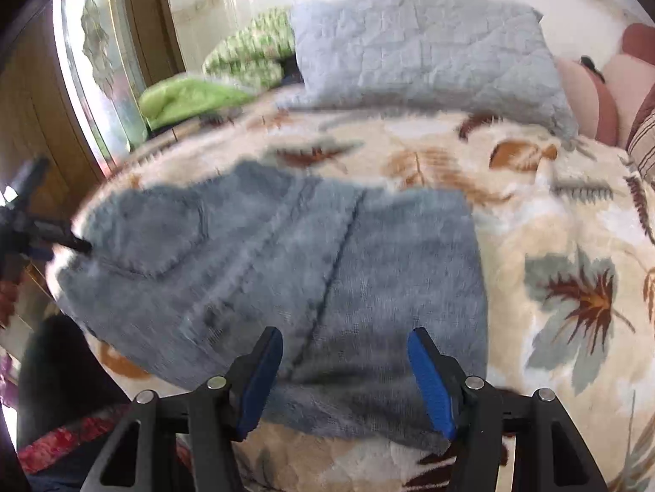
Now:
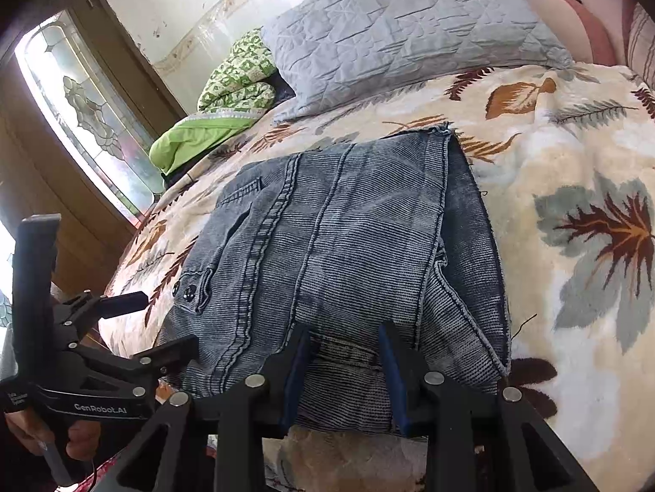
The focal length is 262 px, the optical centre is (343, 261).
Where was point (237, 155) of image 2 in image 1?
[229, 127]
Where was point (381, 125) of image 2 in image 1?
[387, 141]
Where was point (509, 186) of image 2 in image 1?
[505, 239]
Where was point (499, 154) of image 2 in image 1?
[497, 205]
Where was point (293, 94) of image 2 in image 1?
[300, 81]
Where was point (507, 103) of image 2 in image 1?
[510, 157]
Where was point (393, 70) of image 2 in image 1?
[411, 92]
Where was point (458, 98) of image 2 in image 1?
[466, 138]
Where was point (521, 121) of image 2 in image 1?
[521, 180]
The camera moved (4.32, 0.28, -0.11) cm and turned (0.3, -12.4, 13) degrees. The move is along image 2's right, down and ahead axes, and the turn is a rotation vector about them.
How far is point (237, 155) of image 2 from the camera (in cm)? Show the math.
Same point in image 1: (229, 127)
Lens distortion: too large to triangulate
Depth ~ 54.5 cm
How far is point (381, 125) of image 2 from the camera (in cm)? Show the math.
Same point in image 1: (387, 141)
Lens distortion: too large to triangulate
Depth ~ 32.6 cm
